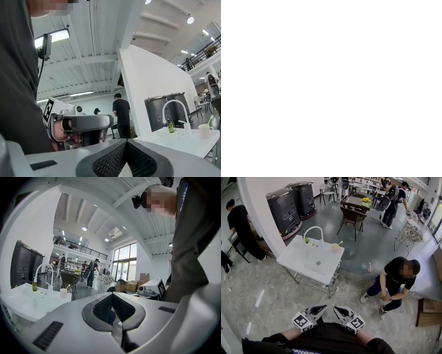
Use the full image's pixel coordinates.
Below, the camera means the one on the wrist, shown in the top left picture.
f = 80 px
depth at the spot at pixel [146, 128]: 1.25 meters
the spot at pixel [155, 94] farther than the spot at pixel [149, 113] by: 0.73 meters
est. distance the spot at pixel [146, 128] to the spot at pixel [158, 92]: 1.60 meters
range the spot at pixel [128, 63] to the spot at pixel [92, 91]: 2.89 meters
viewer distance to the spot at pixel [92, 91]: 4.20 meters
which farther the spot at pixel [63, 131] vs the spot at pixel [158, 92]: the spot at pixel [158, 92]
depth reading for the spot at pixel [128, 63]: 1.74 meters
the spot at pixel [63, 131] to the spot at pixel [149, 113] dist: 1.84 meters
